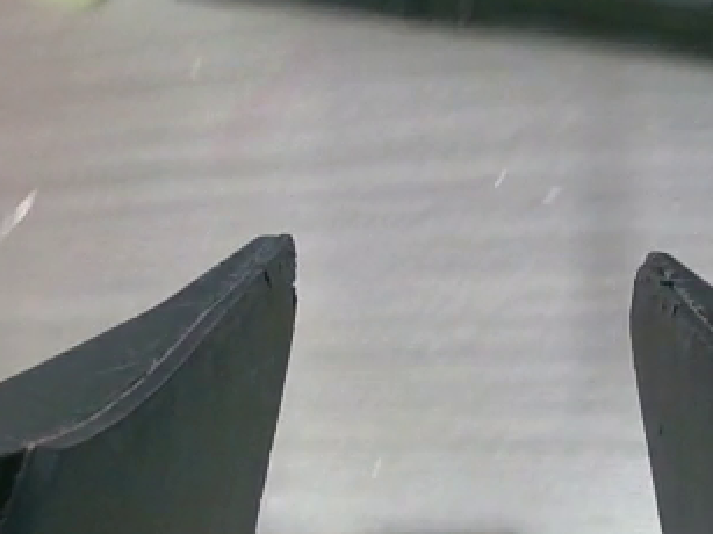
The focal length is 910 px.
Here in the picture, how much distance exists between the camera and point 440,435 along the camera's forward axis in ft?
1.146

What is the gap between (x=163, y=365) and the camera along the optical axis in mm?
99

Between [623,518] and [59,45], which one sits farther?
[59,45]

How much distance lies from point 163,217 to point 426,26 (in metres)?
0.143

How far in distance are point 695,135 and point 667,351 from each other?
221 mm

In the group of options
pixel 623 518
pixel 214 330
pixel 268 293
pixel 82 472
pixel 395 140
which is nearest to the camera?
pixel 82 472

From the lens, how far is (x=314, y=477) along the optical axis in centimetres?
37.0

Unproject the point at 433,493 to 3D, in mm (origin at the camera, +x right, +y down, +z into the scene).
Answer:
(29, 83, 349)

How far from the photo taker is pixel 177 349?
103mm

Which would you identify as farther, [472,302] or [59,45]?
[59,45]

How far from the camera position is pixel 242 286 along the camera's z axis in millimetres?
126

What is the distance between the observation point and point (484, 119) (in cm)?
35.2

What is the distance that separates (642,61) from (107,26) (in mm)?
252

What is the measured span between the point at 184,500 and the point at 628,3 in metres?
0.245

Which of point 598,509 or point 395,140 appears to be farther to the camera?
point 395,140

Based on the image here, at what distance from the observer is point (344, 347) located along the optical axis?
0.369m

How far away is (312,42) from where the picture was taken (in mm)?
388

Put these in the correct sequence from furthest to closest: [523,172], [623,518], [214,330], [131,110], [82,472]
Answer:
1. [131,110]
2. [523,172]
3. [623,518]
4. [214,330]
5. [82,472]

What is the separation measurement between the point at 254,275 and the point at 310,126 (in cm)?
26.1

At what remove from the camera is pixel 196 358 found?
0.341 ft

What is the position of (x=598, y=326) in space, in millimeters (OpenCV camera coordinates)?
(88, 22, 327)

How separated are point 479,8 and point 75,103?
0.696 feet

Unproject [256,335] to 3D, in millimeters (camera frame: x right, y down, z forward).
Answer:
(-13, 9, 129)
